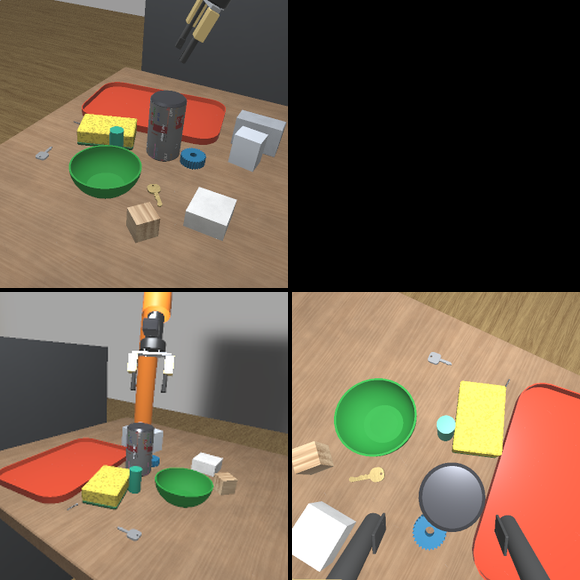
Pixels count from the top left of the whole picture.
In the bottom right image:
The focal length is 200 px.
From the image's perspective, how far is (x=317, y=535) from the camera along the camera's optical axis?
27.7 cm

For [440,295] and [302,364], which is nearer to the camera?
[302,364]

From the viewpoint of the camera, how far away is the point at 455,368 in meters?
0.359

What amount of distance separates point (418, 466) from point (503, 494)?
0.459 feet

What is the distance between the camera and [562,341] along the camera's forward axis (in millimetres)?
1374

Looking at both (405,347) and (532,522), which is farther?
(405,347)

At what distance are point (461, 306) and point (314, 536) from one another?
1640 millimetres

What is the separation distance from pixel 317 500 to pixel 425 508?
8.39 inches

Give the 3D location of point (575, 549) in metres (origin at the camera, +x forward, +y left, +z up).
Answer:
(0.285, -0.204, -0.166)

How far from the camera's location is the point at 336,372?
0.365m

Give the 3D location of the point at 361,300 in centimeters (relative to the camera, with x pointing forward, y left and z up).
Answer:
(39.8, 14.4, 26.2)

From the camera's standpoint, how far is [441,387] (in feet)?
1.155

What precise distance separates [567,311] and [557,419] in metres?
1.600

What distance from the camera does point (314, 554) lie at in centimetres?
27.1

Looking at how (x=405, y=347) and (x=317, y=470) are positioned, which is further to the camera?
(x=405, y=347)

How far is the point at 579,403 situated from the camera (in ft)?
1.097

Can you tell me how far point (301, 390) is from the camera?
0.359m
